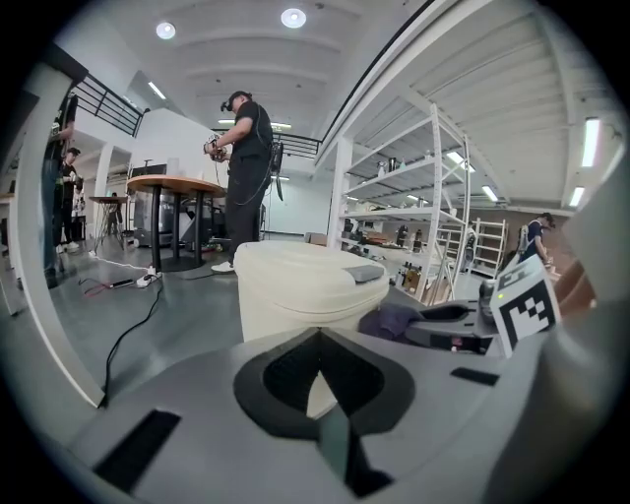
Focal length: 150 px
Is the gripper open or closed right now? It's hard to tell, because the jaws aren't clearly visible in this view.
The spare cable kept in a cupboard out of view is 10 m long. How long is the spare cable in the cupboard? The spare cable is 10 m long.
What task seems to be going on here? The exact task isn't clear, but a person in dark clothes is standing by a round table, busy with something in their hands.
Tell me: the spot seen at (294, 285) or point (334, 160), which is nearer the camera? The spot seen at (294, 285).
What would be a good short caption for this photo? Fisheye view of a busy workshop
